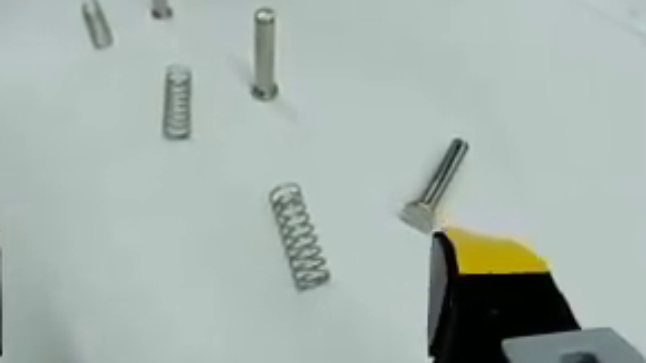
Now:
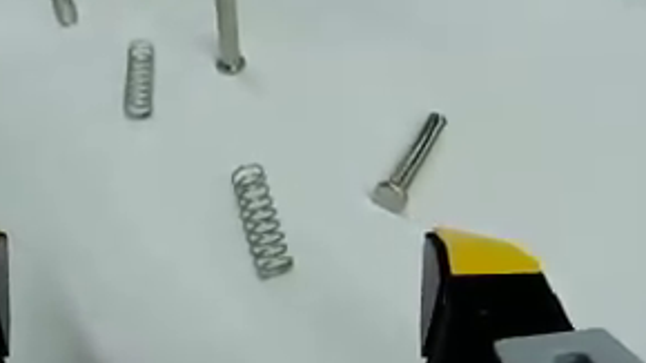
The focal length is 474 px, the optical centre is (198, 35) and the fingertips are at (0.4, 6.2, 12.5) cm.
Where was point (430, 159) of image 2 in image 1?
[454, 181]
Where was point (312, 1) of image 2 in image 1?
[341, 33]
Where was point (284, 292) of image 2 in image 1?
[318, 303]
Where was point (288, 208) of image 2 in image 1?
[323, 225]
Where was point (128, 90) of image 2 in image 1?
[166, 112]
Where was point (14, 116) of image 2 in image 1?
[50, 134]
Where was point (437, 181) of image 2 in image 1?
[460, 201]
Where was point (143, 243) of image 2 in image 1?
[182, 258]
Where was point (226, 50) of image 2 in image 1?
[261, 77]
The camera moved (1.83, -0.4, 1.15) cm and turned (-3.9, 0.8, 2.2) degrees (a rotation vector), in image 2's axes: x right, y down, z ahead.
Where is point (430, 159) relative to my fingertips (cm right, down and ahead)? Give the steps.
In image 1: (454, 181)
Lens distortion: too large to triangulate
Depth by eye ≈ 20.8 cm
Right of the camera ≈ 11.4 cm
Down from the camera ≈ 6.1 cm
Offset = (right, down, depth) − fingertips = (11.4, 6.1, 20.8) − (0.4, 6.2, 12.5) = (11.0, -0.1, 8.3) cm
Is that point where the fingertips would close? no
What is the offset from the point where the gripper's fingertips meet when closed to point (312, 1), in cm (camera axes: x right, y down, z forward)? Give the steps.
In image 1: (341, 33)
Lens distortion: too large to triangulate
Depth by eye ≈ 32.3 cm
Right of the camera ≈ 8.0 cm
Down from the camera ≈ -2.4 cm
Offset = (right, down, depth) − fingertips = (8.0, -2.4, 32.3) − (0.4, 6.2, 12.5) = (7.6, -8.6, 19.8) cm
Is that point where the fingertips would close? no
